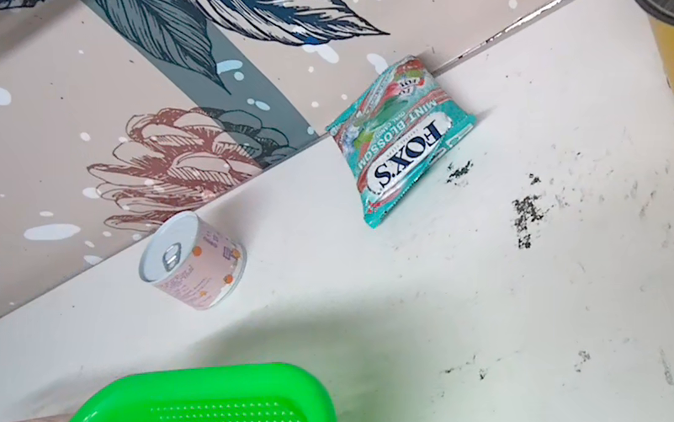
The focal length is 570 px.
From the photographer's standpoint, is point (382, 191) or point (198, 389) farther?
point (382, 191)

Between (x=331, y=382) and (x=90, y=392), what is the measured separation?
1.062 feet

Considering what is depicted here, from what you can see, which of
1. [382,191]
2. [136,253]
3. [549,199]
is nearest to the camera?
[549,199]

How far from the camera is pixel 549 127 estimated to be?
468 millimetres

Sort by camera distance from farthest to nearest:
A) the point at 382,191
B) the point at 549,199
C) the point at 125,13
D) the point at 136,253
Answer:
the point at 136,253 → the point at 125,13 → the point at 382,191 → the point at 549,199

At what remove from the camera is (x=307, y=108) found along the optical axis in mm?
702

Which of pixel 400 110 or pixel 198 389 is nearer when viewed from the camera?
pixel 198 389

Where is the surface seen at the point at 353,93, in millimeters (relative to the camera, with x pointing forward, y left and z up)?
(683, -27, 129)

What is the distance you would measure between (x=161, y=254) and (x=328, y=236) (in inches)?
6.61

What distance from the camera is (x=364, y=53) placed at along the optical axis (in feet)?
2.123

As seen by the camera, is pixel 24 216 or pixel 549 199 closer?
pixel 549 199

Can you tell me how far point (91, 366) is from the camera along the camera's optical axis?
723mm

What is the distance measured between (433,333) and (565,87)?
0.238 m

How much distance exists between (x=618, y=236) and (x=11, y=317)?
2.681 feet

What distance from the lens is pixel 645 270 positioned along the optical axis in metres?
0.350

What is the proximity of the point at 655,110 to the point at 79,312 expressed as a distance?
703mm

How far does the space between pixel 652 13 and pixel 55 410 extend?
70.0 cm

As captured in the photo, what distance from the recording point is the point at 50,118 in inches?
28.82

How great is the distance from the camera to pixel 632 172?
1.289 feet

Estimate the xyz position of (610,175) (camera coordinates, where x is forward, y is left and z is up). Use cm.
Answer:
(40.5, -21.4, 2.6)

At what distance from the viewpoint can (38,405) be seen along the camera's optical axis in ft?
2.450

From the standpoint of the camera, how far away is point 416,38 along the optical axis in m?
0.628

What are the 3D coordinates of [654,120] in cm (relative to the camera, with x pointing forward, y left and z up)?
(40.2, -25.2, 6.8)
